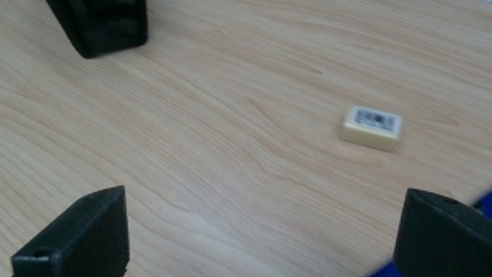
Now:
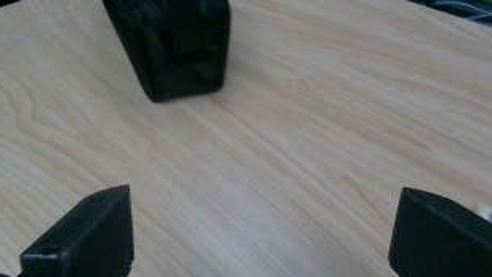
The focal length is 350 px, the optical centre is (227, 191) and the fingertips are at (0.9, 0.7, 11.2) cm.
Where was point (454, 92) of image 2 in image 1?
[348, 29]
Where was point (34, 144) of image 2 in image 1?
out of view
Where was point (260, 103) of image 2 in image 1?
[180, 51]
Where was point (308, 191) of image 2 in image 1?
[216, 112]
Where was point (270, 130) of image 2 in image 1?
[187, 71]
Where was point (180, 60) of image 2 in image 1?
[101, 14]
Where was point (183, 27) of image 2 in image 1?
out of view
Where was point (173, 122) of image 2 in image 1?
[102, 72]
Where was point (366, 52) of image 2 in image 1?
[276, 3]
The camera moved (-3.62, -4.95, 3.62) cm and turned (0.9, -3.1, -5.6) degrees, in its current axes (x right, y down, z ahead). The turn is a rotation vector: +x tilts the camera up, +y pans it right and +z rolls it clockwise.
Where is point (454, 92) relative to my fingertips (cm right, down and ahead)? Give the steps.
Same point in image 1: (348, 29)
Lens distortion: small
Corrected for the turn = (348, 29) rotated by (-0.9, 3.1, 5.6) degrees = (384, 46)
Parallax in x = 384 - 454 = -70 px
Pixels from centre = 384 - 227 = 157 px
Depth = (focal length * move right - pixels from centre * move ahead) / parallax = (350 * (-3.62) - 157 * 3.62) / (-70) = (-1267 - 568.34) / (-70) = -1835.34 / (-70) = 26.2 cm
Right of the camera: about 17.2 cm
Down from the camera: about -7.6 cm
From the fingertips = (right, down, depth) - fingertips = (17.2, -7.6, 26.2) - (0.9, 0.7, 11.2) = (16.3, -8.3, 15.0) cm
Would closing now pinch that exact spot? no
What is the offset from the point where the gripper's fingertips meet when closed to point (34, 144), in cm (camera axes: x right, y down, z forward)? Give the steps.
Same point in image 1: out of view, so can't triangulate
Depth by eye: about 23.1 cm
Right of the camera = (x - centre x) * depth / focal length = (34 - 227) * 23.1 / 350 = -12.7 cm
Down from the camera = (y - centre y) * depth / focal length = (144 - 191) * 23.1 / 350 = -3.1 cm
From the fingertips = (right, down, depth) - fingertips = (-12.7, -3.1, 23.1) - (0.9, 0.7, 11.2) = (-13.6, -3.8, 11.9) cm
Would closing now pinch that exact spot? no
